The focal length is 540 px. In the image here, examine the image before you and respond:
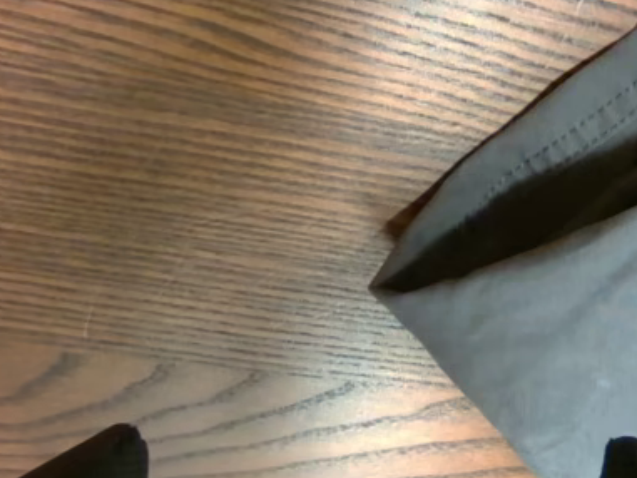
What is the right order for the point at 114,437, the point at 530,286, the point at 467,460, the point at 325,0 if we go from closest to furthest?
the point at 114,437 < the point at 325,0 < the point at 530,286 < the point at 467,460

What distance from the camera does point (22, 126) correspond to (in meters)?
0.165

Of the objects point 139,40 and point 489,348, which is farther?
point 489,348

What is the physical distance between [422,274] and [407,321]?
0.69 inches

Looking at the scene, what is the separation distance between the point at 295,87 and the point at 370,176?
0.111 ft

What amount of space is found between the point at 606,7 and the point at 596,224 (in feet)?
0.214

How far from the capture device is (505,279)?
176mm

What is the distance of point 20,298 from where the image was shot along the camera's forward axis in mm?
182

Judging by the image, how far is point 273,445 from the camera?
200mm

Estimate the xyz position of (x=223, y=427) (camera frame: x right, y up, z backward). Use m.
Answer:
(-0.034, -0.068, -0.198)

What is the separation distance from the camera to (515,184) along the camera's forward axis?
0.167m

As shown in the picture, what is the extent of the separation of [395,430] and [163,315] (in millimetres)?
93

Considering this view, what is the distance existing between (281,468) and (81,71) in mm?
149

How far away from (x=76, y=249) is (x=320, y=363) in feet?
0.282

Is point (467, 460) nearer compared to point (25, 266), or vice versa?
point (25, 266)

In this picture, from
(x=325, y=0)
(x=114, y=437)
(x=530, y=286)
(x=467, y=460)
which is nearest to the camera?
(x=114, y=437)

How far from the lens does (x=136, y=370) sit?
7.50 inches

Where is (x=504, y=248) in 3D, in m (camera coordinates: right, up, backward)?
(0.061, -0.003, -0.174)

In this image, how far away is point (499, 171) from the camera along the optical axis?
0.543ft

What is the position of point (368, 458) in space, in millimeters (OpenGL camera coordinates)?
(19, -84, -202)

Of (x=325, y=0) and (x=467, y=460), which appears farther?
(x=467, y=460)

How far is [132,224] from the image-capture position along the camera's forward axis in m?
0.174

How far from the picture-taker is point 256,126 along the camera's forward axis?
0.537 feet
